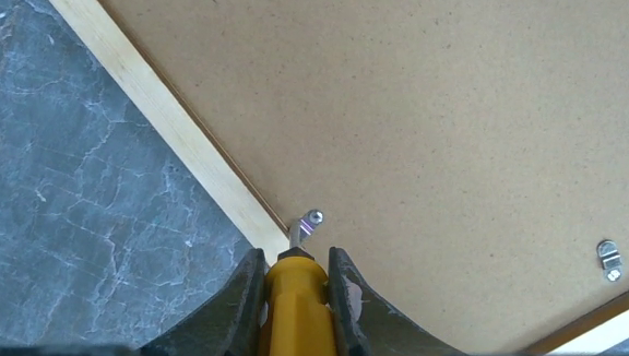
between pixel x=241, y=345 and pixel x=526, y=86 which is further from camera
pixel x=526, y=86

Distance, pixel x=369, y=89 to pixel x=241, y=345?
0.139 m

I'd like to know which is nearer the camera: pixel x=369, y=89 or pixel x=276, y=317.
pixel x=276, y=317

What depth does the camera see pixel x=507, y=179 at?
0.208 m

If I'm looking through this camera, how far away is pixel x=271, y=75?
0.194 m

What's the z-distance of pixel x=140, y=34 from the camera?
0.190 m

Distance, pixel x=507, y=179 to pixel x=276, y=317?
0.149 m

